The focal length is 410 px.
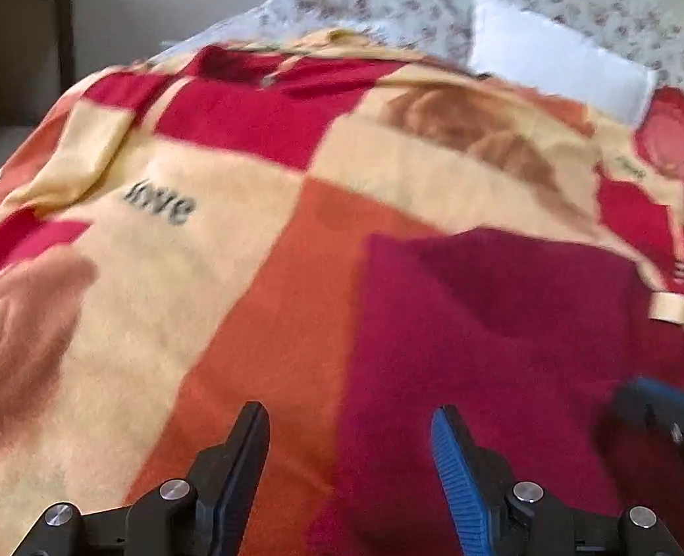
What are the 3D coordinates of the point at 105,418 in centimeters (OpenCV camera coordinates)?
(-9.6, 5.4, 13.6)

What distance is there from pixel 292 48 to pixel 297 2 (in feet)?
1.301

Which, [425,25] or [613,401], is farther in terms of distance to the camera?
[425,25]

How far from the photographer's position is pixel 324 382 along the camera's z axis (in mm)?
174

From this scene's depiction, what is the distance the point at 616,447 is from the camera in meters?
0.160

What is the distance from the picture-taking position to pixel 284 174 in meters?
0.233

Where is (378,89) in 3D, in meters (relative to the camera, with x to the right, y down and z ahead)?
(0.031, -0.163, 0.321)

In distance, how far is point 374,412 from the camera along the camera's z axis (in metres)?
0.147

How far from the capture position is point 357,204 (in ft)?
0.740

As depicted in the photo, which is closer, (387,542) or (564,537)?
(564,537)

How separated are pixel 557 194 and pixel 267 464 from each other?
33.0cm

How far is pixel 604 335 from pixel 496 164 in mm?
175

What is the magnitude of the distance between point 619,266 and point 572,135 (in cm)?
22.8

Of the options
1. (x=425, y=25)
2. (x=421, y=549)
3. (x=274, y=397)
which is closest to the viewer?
(x=421, y=549)

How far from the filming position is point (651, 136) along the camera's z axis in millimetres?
633

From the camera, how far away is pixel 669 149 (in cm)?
61.7

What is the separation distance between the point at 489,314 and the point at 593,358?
0.071 meters

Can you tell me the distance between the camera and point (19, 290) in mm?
153

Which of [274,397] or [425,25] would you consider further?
[425,25]

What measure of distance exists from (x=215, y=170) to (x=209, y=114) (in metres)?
0.053

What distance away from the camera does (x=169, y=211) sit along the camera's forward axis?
0.702 ft

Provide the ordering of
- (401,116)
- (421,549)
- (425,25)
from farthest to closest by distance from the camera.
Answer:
1. (425,25)
2. (401,116)
3. (421,549)

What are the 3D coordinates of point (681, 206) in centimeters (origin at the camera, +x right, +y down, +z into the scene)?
(42.9, -10.5, 37.6)
